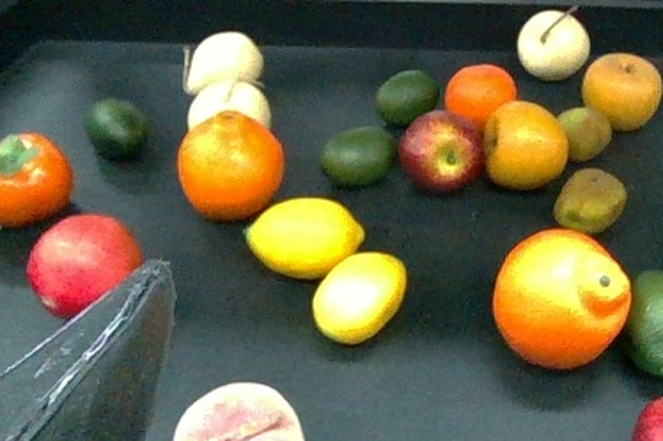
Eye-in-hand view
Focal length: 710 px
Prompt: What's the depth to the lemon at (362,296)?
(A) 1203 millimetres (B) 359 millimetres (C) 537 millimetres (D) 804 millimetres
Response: (C)

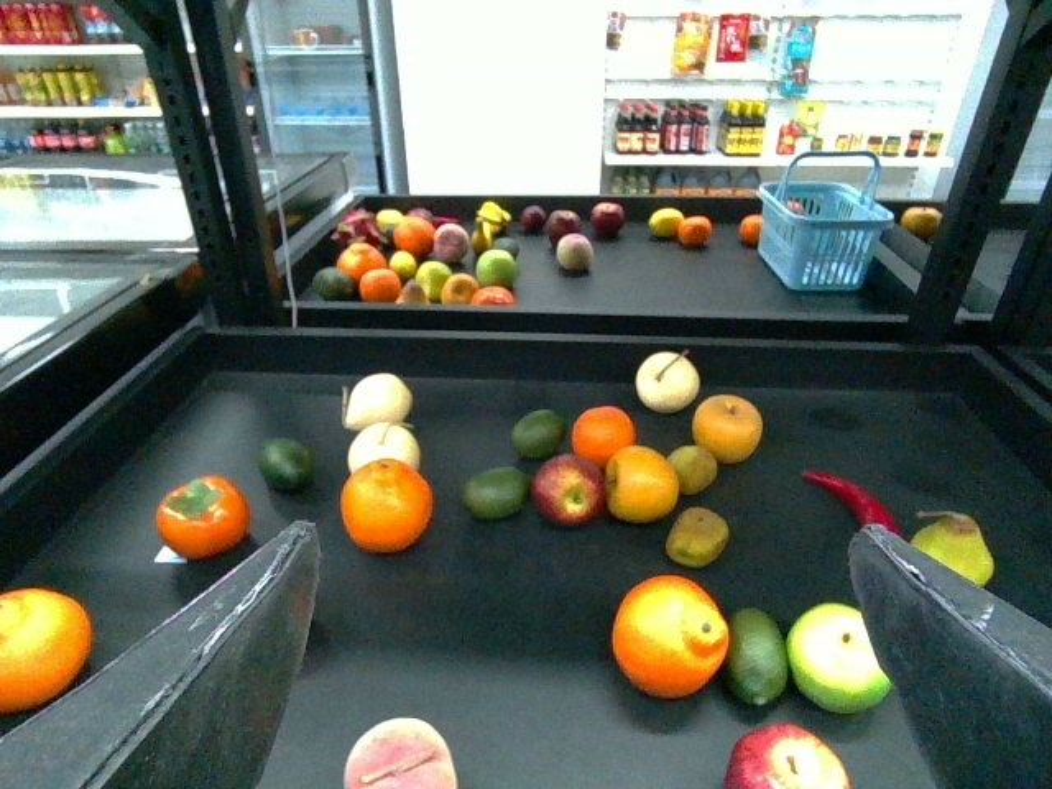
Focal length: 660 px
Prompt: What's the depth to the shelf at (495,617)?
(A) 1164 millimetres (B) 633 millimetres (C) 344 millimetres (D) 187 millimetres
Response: (B)

